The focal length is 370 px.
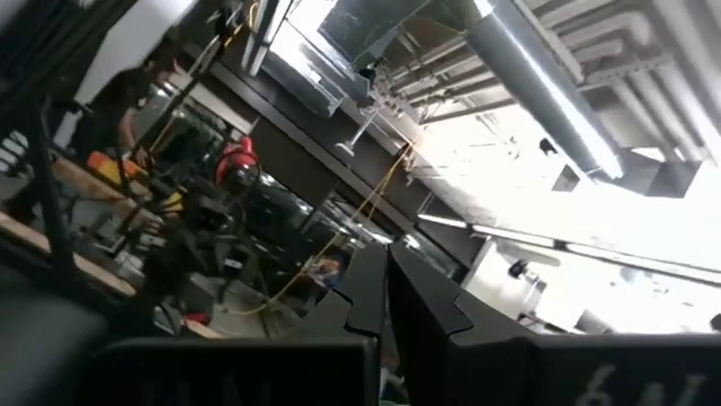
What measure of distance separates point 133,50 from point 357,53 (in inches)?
68.23

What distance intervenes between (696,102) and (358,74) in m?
2.721

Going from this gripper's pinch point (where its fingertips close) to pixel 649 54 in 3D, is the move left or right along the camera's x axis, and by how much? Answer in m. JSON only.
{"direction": "right", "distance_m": 1.703}

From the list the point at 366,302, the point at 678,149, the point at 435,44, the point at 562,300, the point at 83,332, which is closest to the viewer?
the point at 366,302

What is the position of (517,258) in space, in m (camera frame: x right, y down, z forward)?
(1.937, 0.685, 4.448)

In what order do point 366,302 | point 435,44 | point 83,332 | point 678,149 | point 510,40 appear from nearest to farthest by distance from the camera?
point 366,302 < point 83,332 < point 510,40 < point 678,149 < point 435,44

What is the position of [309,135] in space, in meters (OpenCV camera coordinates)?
(-0.557, -0.755, 4.179)

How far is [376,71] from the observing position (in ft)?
12.446

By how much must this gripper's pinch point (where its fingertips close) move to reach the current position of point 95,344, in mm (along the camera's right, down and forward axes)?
(-408, 196, 439)

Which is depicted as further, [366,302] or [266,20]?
[266,20]

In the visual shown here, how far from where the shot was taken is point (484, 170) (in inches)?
151.99

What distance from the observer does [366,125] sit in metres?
4.404

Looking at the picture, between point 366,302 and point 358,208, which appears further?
point 358,208

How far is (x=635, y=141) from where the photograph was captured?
8.628 ft

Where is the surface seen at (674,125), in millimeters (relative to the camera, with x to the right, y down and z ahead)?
(2067, -500, 2372)

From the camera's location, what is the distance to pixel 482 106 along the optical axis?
331.8 cm

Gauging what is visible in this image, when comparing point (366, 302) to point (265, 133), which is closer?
point (366, 302)

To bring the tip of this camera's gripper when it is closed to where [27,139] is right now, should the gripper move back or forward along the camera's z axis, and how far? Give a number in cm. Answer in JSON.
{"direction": "forward", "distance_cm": 51.0}

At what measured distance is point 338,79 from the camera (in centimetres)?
386.0

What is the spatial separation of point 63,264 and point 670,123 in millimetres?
3152

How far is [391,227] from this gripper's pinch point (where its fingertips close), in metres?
4.494

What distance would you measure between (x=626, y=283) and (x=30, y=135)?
428.9 cm

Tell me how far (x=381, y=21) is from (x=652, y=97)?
1910 millimetres

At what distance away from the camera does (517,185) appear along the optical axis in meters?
3.656

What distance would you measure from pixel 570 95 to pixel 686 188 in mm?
1026

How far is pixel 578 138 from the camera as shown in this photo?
246.3cm

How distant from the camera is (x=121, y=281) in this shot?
0.713 meters
